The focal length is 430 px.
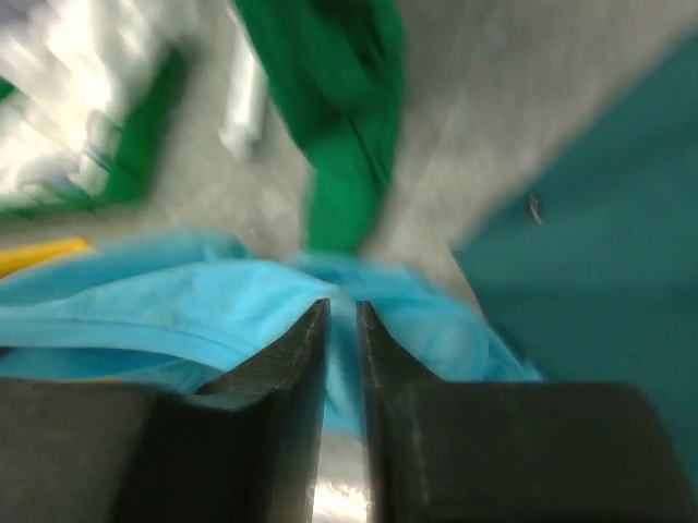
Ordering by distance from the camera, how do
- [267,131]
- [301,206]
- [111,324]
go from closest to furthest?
[111,324] < [301,206] < [267,131]

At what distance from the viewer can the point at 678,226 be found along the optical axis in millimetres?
241

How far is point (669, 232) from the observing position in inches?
9.59

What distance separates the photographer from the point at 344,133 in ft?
1.179

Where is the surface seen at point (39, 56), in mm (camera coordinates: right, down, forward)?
(-413, -265, 551)

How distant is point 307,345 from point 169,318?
17.7 cm

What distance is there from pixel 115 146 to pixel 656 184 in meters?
0.489

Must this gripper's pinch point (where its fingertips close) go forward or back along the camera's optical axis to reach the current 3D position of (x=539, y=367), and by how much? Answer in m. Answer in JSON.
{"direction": "forward", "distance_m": 0.108}

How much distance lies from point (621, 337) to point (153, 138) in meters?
0.512

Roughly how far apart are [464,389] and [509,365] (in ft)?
0.805

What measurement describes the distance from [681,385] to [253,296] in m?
0.235

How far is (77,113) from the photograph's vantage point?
1.679 ft

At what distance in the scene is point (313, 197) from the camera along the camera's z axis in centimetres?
38.6

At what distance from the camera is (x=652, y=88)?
28.4 centimetres

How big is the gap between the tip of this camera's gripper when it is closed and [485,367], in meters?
0.137

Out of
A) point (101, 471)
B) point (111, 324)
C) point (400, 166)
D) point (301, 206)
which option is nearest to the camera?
point (101, 471)

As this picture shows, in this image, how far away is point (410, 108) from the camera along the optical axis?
1.250ft

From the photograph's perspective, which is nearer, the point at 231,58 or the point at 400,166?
the point at 400,166

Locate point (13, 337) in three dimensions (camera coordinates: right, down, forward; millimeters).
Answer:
(-197, 44, 242)

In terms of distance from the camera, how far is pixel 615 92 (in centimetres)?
30.9

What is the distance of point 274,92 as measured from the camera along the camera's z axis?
0.307m

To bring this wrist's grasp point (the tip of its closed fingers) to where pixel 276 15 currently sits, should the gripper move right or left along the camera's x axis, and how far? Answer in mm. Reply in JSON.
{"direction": "left", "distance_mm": 41}

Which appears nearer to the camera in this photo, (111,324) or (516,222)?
(111,324)

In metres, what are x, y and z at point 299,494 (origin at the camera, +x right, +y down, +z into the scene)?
(-0.012, 0.046, 0.084)

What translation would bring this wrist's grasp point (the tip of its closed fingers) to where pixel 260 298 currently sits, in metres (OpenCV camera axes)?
(-0.052, 0.004, 0.101)

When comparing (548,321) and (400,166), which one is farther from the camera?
(400,166)

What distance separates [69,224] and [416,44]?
474mm
